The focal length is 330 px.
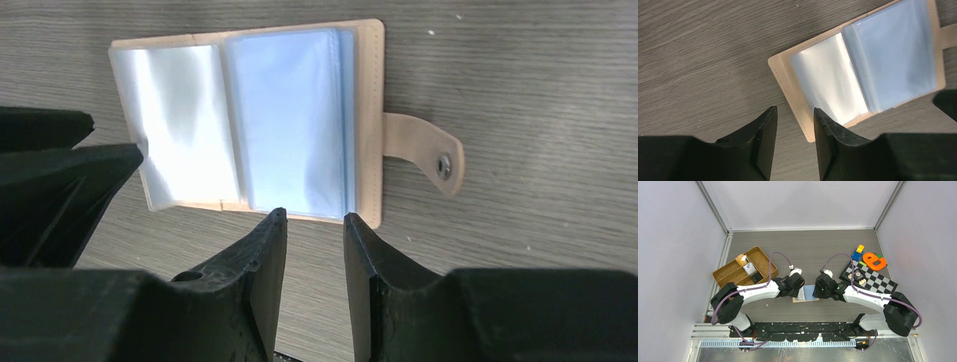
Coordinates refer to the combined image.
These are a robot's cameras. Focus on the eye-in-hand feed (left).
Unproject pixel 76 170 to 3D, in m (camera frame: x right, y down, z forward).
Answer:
(-0.112, -0.005, 0.148)

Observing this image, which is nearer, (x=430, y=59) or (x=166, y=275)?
(x=430, y=59)

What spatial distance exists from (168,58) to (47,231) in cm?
10.3

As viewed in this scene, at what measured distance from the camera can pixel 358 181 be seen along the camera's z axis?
17.4 centimetres

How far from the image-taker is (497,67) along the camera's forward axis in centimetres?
13.6

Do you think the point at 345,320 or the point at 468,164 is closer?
the point at 468,164

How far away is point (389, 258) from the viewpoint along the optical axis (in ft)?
0.296

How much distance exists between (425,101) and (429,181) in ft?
0.129

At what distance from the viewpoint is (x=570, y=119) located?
0.438 ft

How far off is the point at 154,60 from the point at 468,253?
200 mm

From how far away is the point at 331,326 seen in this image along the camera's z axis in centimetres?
22.1

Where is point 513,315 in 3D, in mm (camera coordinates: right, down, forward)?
(19, 13, 32)

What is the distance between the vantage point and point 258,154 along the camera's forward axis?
18.4cm

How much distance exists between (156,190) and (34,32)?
0.467 ft

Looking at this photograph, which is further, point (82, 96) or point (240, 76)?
point (82, 96)

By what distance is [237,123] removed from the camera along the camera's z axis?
182 millimetres

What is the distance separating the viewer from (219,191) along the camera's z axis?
20.3cm
